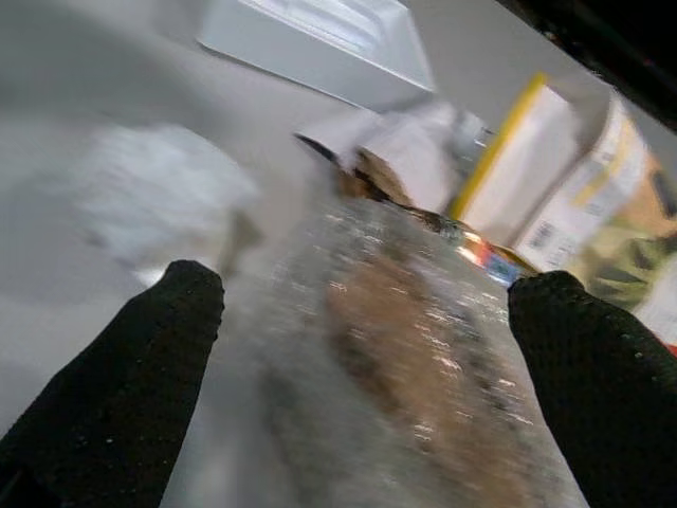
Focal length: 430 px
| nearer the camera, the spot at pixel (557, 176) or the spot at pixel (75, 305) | The spot at pixel (75, 305). |
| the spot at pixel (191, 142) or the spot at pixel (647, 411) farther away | The spot at pixel (191, 142). |
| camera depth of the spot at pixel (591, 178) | 217 millimetres. |
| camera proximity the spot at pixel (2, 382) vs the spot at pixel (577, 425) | The spot at pixel (577, 425). |
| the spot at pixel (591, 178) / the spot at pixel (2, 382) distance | 251 millimetres. |
